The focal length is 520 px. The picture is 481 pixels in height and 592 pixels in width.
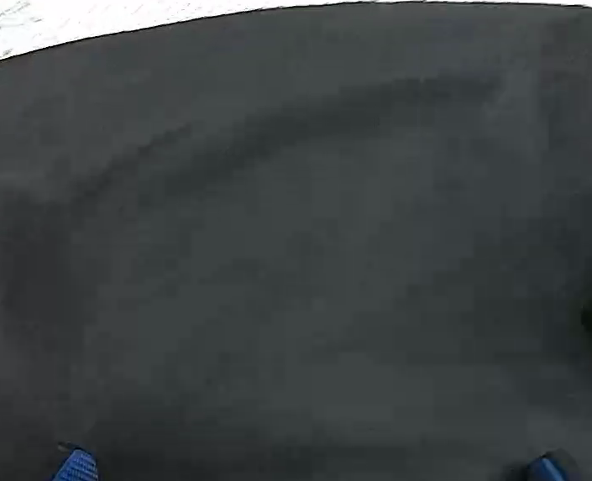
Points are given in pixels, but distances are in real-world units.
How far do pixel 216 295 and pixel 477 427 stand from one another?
0.079 meters

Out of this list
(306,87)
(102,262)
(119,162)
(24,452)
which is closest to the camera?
(24,452)

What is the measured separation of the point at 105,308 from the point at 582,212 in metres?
0.175

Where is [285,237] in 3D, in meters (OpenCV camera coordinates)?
(-0.003, -0.001, 0.156)

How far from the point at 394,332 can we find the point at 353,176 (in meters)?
0.063

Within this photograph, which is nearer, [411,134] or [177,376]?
[177,376]

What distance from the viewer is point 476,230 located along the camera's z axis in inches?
6.56

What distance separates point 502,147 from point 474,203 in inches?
1.64

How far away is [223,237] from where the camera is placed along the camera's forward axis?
15.5cm

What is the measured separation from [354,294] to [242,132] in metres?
0.080

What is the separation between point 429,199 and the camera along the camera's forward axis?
0.571 feet

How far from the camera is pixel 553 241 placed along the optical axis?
0.550ft

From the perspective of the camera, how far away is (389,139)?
0.634ft

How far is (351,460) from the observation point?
0.370 ft

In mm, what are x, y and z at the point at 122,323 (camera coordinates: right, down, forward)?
(-47, 21, 131)

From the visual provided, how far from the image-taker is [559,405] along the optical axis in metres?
0.125

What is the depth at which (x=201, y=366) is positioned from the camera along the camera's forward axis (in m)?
0.126

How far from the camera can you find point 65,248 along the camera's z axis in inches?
5.74

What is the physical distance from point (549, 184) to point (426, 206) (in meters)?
0.061

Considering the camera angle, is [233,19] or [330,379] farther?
[233,19]

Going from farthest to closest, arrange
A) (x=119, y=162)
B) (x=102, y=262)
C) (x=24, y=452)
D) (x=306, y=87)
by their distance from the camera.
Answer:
(x=306, y=87) → (x=119, y=162) → (x=102, y=262) → (x=24, y=452)

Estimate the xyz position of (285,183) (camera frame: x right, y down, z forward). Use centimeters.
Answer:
(-0.3, -1.9, 17.3)

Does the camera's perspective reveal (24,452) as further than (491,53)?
No
